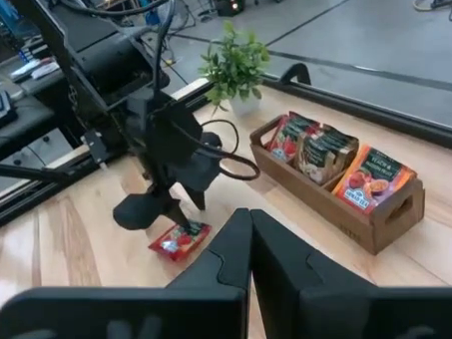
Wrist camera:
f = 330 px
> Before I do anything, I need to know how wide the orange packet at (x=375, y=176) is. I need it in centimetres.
Around 5.7 cm, I'd say.
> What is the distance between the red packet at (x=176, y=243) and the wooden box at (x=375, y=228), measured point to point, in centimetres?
Just about 26.7 cm.
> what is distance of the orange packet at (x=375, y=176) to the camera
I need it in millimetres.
359 mm, roughly.
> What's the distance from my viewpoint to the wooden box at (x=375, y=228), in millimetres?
I'd estimate 336 mm.
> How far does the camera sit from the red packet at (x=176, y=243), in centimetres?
It's roughly 47.0 cm from the lens.
